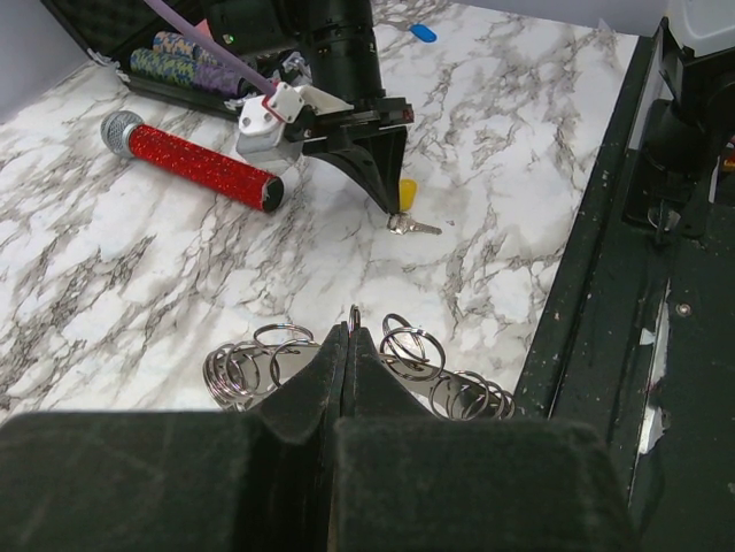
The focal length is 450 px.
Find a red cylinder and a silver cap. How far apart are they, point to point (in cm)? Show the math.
Red cylinder: pixel (233, 178), depth ≈ 45.1 cm
Silver cap: pixel (116, 129), depth ≈ 49.0 cm
Gap in the image plane ≈ 15.6 cm
Depth gap = 49.0 − 45.1 = 3.9 cm
Total distance = √(gap in the image plane² + depth gap²) = √(15.6² + 3.9²) = 16.1 cm
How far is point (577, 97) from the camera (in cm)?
54.1
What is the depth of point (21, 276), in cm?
44.1
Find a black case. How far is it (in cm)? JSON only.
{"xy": [108, 28], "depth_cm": 57.9}
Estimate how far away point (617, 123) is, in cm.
51.3
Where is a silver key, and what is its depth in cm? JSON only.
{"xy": [402, 223], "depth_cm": 44.9}
